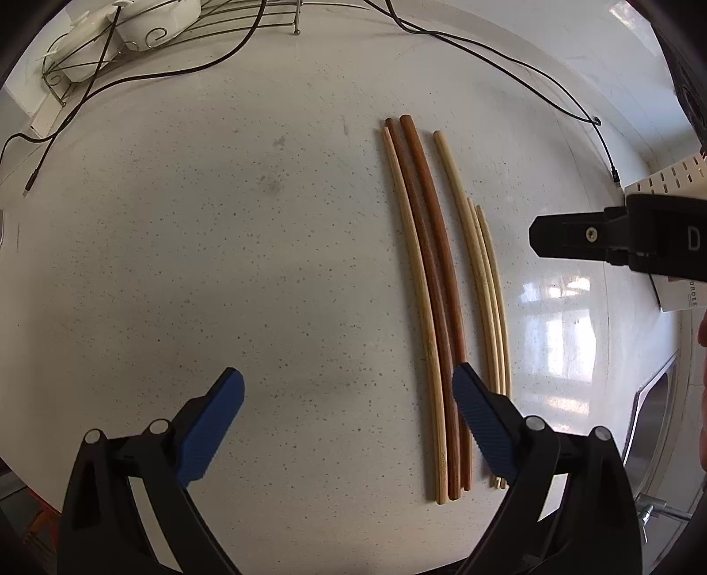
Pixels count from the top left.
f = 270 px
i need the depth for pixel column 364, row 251 Approximately 14.1cm
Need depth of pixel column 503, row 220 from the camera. Approximately 15.9cm
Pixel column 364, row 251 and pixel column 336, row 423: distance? Approximately 9.1cm
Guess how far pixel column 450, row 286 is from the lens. Approximately 14.1cm
